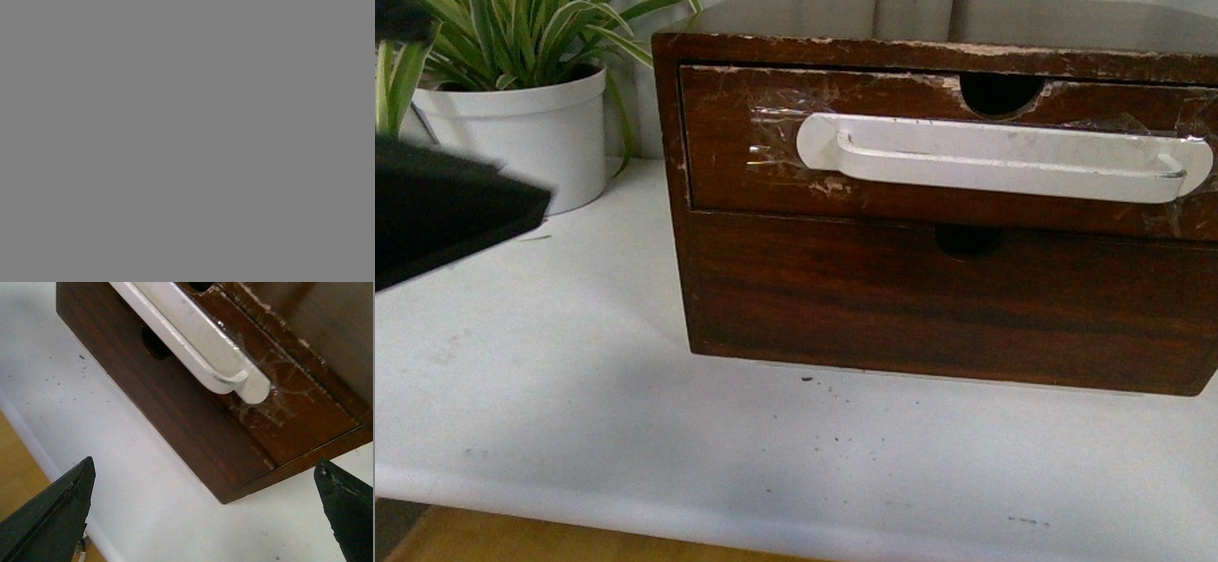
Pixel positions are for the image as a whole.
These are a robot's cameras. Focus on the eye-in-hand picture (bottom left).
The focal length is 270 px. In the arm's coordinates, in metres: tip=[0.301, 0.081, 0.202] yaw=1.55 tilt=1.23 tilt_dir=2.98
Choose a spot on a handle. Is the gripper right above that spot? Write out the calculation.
Handle: at (177, 320)
Where the gripper would land: (99, 554)
Gap right in the image ≈ 0.006 m
Gap up in the image ≈ 0.148 m
Image right, in the arm's axes = (cos(yaw), sin(yaw)) = (cos(1.55), sin(1.55)) = (0.021, 1.000)
Image up, in the arm's axes = (-sin(yaw), cos(yaw)) = (-1.000, 0.021)
Move = gap right × image right + gap up × image up = 0.006 × (0.021, 1.000) + 0.148 × (-1.000, 0.021) = (-0.148, 0.009) m
New position = tip + move = (0.301, 0.081) + (-0.148, 0.009) = (0.153, 0.090) m
Length of the move = √((-0.148)² + 0.009²) = 0.148 m
Lined up (within 0.02 m)? 0.148 ≥ 0.02, so no
